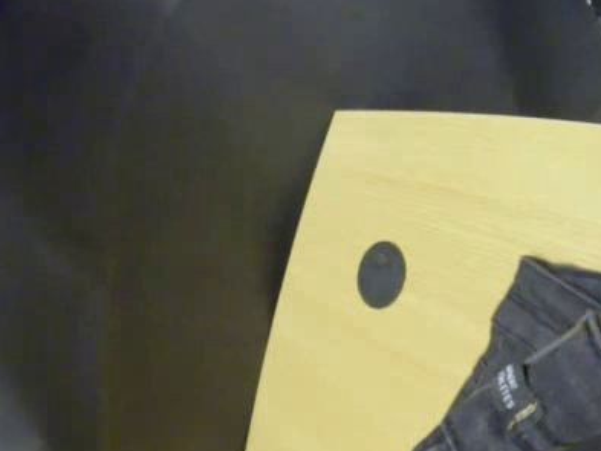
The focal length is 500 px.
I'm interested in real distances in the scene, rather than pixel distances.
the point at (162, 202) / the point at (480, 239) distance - 27 cm
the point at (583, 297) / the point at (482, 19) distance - 39 cm
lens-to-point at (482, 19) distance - 47 cm
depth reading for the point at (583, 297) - 23 cm
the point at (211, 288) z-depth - 47 cm
